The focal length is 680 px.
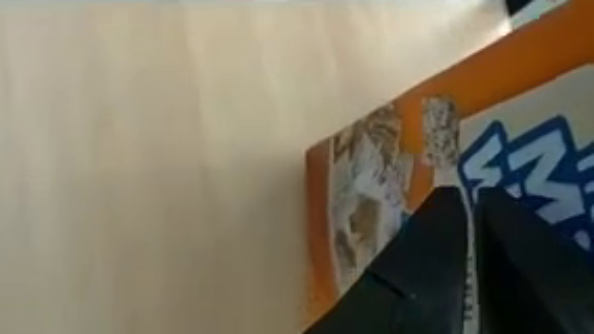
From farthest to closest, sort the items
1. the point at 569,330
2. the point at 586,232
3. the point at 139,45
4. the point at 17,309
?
the point at 139,45
the point at 17,309
the point at 586,232
the point at 569,330

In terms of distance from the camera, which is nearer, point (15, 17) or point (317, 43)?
point (15, 17)

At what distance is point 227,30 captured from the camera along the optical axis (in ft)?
0.577

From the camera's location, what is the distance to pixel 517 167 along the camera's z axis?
0.106m

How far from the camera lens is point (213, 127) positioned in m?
0.168

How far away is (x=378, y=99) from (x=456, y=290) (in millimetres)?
118

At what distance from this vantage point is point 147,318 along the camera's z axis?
15.4cm

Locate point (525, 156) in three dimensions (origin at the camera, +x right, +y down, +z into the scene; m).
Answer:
(0.037, -0.002, 0.105)

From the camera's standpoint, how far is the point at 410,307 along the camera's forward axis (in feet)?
0.223

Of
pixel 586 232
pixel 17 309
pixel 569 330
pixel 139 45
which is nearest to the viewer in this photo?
pixel 569 330

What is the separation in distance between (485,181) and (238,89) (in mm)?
79

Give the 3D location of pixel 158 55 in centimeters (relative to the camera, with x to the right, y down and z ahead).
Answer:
(-3.2, -2.7, 16.8)

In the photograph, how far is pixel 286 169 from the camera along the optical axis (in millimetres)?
172

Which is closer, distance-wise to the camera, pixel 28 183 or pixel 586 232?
pixel 586 232

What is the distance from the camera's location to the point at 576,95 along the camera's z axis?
0.096 metres

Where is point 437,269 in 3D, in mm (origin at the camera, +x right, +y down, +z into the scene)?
(16, 11, 75)

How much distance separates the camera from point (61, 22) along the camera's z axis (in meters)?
0.162

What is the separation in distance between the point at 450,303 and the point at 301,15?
0.129 meters

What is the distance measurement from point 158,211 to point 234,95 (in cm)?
3.3

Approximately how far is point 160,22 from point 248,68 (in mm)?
24

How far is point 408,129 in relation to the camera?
0.443 feet

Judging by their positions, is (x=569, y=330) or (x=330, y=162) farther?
(x=330, y=162)
